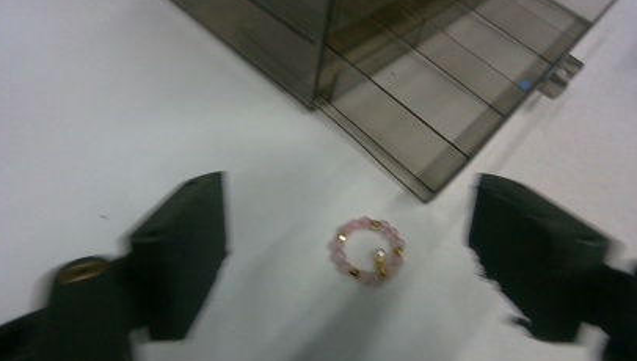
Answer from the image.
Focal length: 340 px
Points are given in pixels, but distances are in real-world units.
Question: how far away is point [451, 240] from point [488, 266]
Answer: about 5.4 cm

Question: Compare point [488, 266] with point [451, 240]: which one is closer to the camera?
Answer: point [488, 266]

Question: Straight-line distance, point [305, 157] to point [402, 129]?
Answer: about 5.2 cm

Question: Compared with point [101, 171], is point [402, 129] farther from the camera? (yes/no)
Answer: yes

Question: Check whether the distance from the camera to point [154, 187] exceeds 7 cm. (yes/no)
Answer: yes

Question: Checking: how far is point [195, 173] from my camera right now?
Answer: about 13.7 cm

